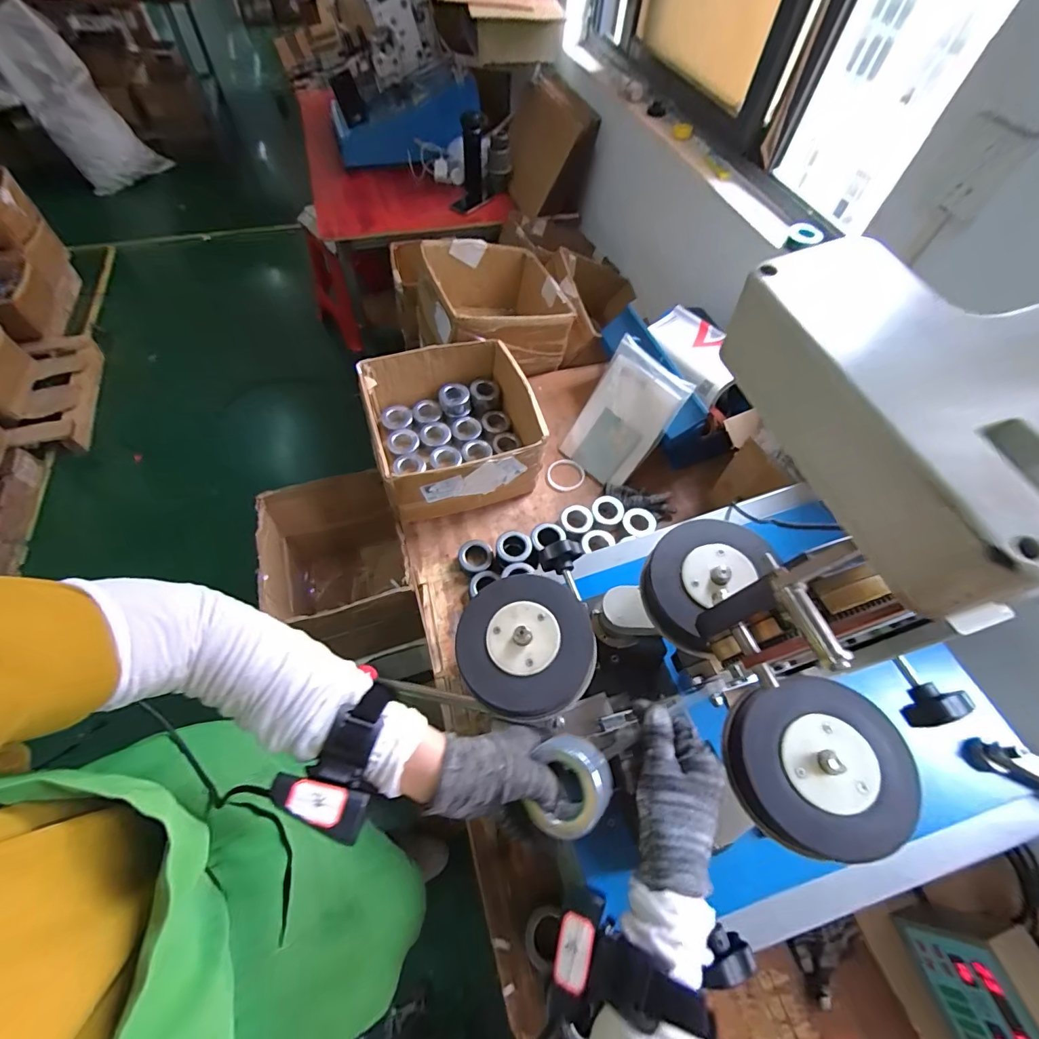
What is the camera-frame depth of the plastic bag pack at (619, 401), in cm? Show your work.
Opposite edges: (660, 364), (582, 470)
Actual span parallel to the image plane ≈ 28.5 cm
Apparent span = sqrt((660 - 582)^2 + (470 - 364)^2) = 132 px
Focal length ≈ 450 px
Depth = focal length * actual span / apparent span = 450 * 28.5 / 132 = 97.2 cm
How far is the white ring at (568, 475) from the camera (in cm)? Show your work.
Opposite edges: (545, 476), (586, 476)
Actual span parallel to the image plane ≈ 9.5 cm
Apparent span = 586 - 545 = 41 px
Depth = focal length * actual span / apparent span = 450 * 9.5 / 41 = 104.3 cm
